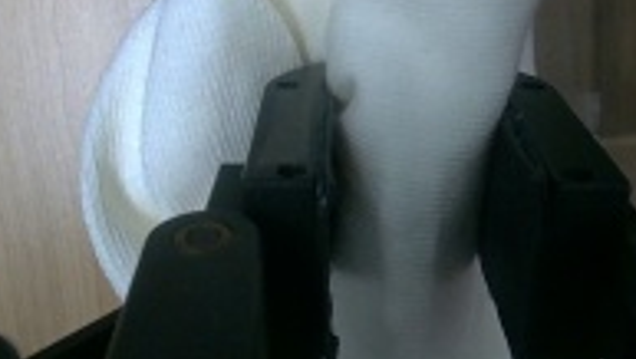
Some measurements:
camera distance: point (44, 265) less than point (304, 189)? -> no
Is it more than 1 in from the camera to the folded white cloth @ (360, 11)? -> yes
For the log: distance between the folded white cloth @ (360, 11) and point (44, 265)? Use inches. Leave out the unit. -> 6.7
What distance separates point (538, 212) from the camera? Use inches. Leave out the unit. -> 3.0
